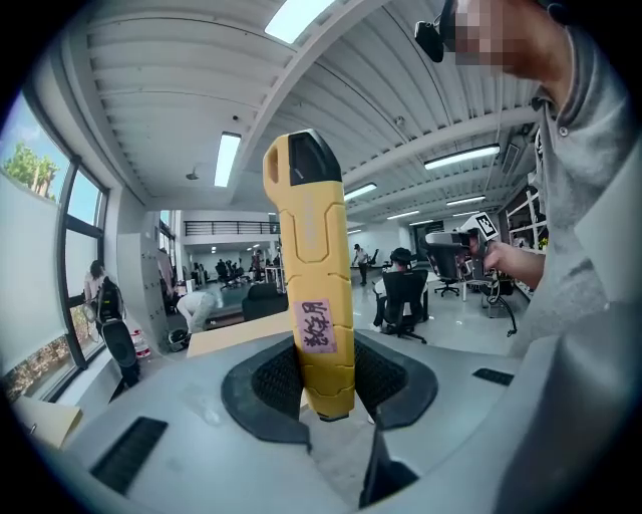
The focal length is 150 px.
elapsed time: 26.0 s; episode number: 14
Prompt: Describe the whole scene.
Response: A gripper holds an upright yellow and black object with a handwritten pink label in a large indoor workspace. A person in a grey shirt stands at the right holding a device, while other people, desks and black chairs are seen behind. Windows line the left side, and strip lights hang from a white ribbed ceiling.

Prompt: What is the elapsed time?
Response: 26.0 s

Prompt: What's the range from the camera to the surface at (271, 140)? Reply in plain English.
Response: Measured from the camera, the surface at (271, 140) is 1.72 meters away.

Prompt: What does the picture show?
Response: A wide-angle view of a gripper holding a yellow and black object in a bright, open workspace with several people.

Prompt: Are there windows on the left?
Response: Yes, there are.

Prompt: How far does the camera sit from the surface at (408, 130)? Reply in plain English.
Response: Looking through the camera, the surface at (408, 130) is about 1.61 meters away.

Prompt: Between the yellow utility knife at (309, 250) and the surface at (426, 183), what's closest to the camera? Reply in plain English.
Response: Of the yellow utility knife at (309, 250) and the surface at (426, 183), the one in front from the camera's view is the yellow utility knife at (309, 250).

